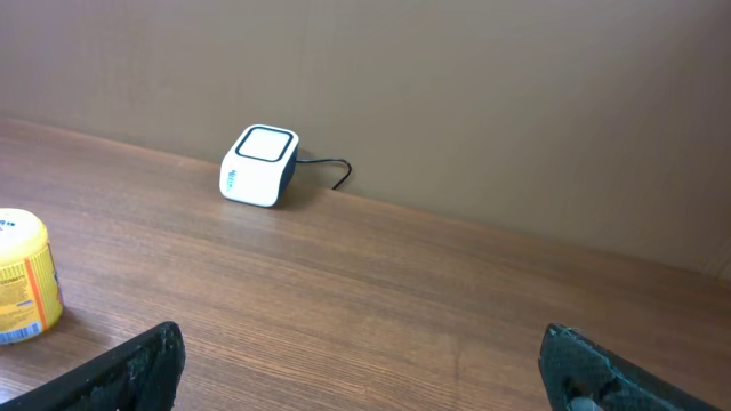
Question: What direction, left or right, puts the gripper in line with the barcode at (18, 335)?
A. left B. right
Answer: A

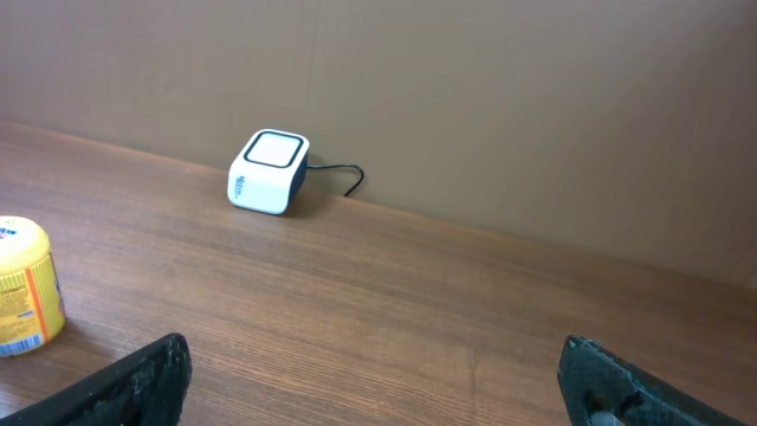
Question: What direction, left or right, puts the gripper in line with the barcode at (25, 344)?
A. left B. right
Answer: A

